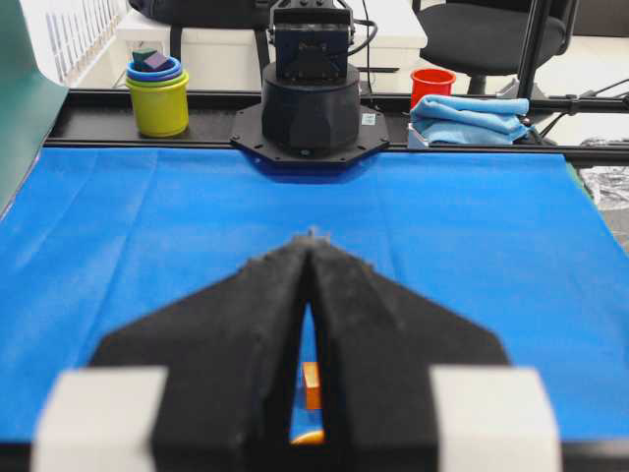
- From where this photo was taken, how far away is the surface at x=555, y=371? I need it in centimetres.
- around 53.2 centimetres
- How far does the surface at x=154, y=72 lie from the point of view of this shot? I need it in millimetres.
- around 863 millimetres
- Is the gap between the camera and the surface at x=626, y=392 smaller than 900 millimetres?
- yes
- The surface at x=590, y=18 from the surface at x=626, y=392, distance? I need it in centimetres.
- around 315.6 centimetres
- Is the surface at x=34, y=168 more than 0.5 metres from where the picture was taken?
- yes
